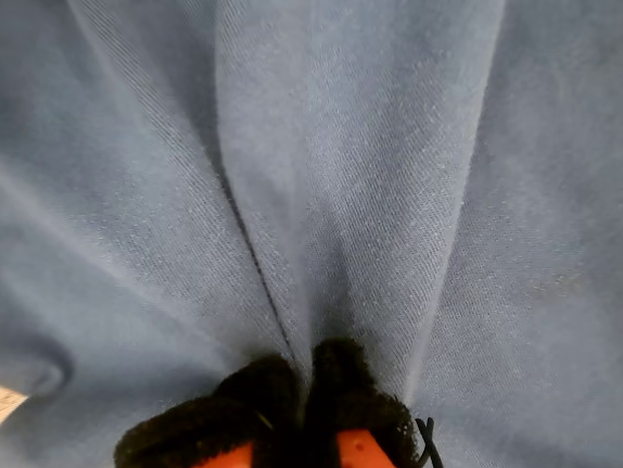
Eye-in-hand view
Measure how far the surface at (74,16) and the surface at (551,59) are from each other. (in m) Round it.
roughly 0.13 meters
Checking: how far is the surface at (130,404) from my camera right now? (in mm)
roughly 120 millimeters
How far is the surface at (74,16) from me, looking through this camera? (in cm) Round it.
roughly 10 centimeters
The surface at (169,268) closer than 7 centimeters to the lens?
no
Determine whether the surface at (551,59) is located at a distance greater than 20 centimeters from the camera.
no
